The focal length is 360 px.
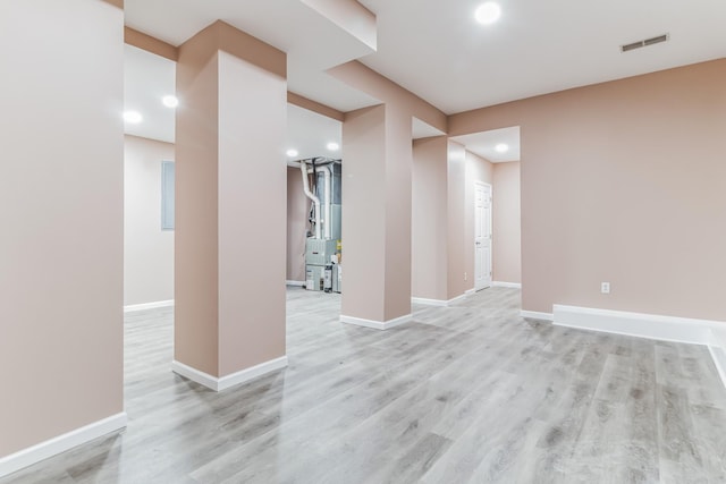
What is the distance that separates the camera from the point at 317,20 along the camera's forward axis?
8.48 ft

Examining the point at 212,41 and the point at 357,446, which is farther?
the point at 212,41

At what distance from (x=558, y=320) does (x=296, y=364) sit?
3.34m

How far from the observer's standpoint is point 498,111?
5.12 m

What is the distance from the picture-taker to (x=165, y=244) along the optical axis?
5.78 meters

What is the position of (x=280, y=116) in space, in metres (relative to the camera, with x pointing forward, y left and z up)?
(2.98, 0.69, 1.06)

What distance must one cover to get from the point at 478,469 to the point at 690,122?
4404mm

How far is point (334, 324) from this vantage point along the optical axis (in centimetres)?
450

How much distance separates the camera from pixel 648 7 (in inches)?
114

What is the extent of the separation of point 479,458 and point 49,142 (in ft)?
8.90

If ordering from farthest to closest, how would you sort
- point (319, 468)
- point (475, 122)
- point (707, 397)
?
point (475, 122), point (707, 397), point (319, 468)

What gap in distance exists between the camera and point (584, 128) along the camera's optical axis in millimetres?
4449

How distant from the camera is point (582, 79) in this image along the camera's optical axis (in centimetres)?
425

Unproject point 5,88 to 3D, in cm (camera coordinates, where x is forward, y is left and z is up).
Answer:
(168, 169, 72)

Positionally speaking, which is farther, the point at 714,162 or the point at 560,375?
the point at 714,162

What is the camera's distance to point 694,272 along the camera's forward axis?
3.86 metres

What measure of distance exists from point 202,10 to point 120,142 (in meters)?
1.12

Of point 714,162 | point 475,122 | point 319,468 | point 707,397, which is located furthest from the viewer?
point 475,122

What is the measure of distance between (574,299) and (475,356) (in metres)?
2.06

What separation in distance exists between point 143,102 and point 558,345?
5.24 meters

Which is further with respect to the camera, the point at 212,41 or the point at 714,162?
the point at 714,162

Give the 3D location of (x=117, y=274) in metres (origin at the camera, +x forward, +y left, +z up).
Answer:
(2.05, 1.42, -0.19)

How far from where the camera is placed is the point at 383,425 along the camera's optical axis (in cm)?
212
